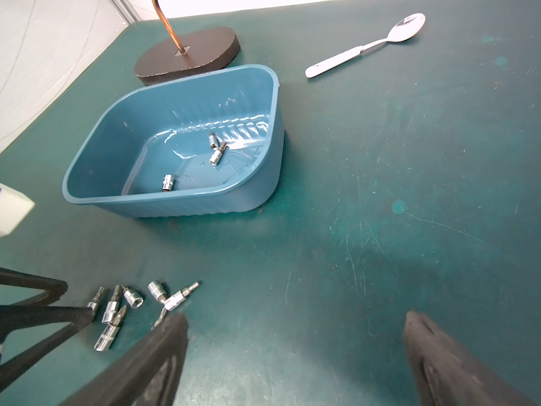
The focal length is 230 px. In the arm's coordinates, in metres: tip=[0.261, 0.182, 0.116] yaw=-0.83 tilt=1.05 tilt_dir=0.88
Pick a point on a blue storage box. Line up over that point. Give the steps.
Blue storage box: at (146, 141)
Where the gripper would land: (325, 344)
Error right in the picture ≈ -0.252 m
Error up in the picture ≈ 0.247 m
Picture right, in the arm's axes = (cos(yaw), sin(yaw)) = (cos(-0.83), sin(-0.83)) = (0.675, -0.738)
Picture up, in the arm's axes = (-sin(yaw), cos(yaw)) = (0.738, 0.675)
Move = error right × picture right + error up × picture up = -0.252 × (0.675, -0.738) + 0.247 × (0.738, 0.675) = (0.012, 0.353) m
Goal = tip + move = (0.261, 0.182) + (0.012, 0.353) = (0.273, 0.535) m
Distance to move = √(0.012² + 0.353²) = 0.353 m
Lined up to begin with (within 0.02 m)? 0.353 ≥ 0.02, so no
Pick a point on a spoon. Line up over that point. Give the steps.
Spoon: at (410, 26)
Where the gripper would land: (325, 344)
Error right in the picture ≈ 0.157 m
Error up in the picture ≈ 0.382 m
Picture right, in the arm's axes = (cos(yaw), sin(yaw)) = (cos(-0.83), sin(-0.83)) = (0.675, -0.738)
Picture up, in the arm's axes = (-sin(yaw), cos(yaw)) = (0.738, 0.675)
Move = error right × picture right + error up × picture up = 0.157 × (0.675, -0.738) + 0.382 × (0.738, 0.675) = (0.388, 0.142) m
Goal = tip + move = (0.261, 0.182) + (0.388, 0.142) = (0.649, 0.324) m
Distance to move = √(0.388² + 0.142²) = 0.413 m
Lined up to begin with (within 0.02 m)? 0.413 ≥ 0.02, so no
